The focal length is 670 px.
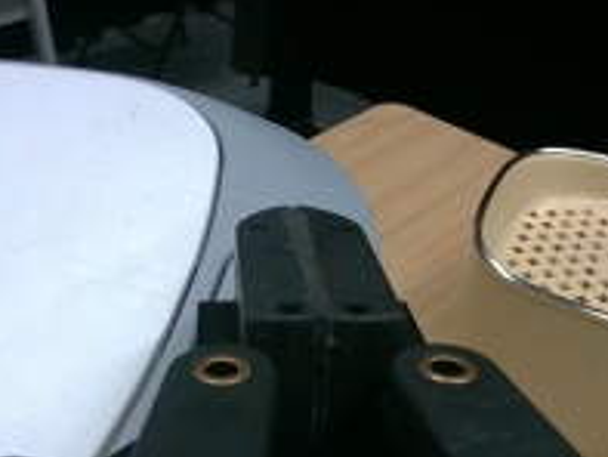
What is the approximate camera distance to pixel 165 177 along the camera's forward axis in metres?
0.151

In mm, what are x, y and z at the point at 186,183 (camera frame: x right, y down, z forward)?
(-26, -10, 149)

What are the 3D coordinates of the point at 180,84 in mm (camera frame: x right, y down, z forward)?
(-396, -452, 2144)

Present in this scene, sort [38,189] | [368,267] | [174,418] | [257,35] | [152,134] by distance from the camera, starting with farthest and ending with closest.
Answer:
[257,35]
[152,134]
[38,189]
[368,267]
[174,418]

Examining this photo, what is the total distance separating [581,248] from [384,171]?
262mm

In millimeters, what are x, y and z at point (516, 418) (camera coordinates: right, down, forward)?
(22, 20, 69)

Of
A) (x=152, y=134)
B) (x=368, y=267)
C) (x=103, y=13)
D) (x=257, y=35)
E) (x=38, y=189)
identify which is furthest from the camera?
(x=103, y=13)

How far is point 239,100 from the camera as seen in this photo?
2064mm

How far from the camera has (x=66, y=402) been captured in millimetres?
91

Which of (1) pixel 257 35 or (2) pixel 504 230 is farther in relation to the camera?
(1) pixel 257 35

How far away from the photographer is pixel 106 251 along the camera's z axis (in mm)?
130

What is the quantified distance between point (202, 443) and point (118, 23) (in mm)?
2477

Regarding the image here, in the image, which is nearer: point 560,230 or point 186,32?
point 560,230

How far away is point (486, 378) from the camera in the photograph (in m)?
0.077

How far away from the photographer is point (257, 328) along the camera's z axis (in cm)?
8.3

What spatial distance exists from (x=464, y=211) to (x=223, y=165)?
44.8 centimetres

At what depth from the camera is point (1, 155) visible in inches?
6.05

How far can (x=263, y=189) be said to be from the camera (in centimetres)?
14.9

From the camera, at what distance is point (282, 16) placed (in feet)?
5.066

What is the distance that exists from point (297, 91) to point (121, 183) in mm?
1534

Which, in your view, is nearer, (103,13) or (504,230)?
(504,230)

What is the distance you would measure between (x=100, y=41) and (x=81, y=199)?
2411mm

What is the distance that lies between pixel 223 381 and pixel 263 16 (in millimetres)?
1627
